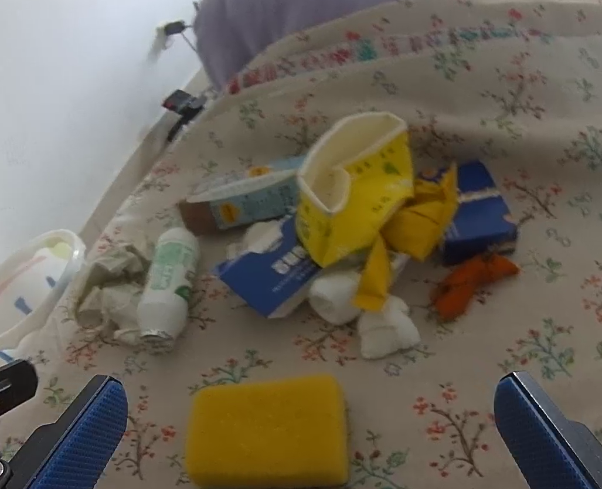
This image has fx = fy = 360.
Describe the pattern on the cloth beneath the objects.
The cloth has a pattern of small flowers on branching stems with leaves.
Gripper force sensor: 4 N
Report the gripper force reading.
4 N
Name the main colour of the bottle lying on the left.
The bottle is mainly white.
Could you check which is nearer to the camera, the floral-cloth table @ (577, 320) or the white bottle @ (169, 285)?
floral-cloth table
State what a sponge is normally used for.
A sponge is normally used for wiping and cleaning surfaces or dishes.
